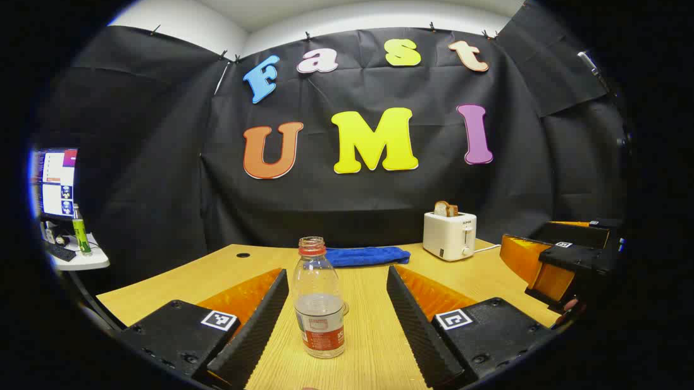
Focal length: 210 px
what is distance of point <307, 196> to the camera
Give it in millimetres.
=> 755 mm.
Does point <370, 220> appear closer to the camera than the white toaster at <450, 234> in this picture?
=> No.
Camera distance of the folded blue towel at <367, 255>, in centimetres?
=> 60.6 cm.
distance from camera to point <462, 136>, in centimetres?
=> 72.6 cm.
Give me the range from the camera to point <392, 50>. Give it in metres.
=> 0.769 m.
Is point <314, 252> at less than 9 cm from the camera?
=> No.
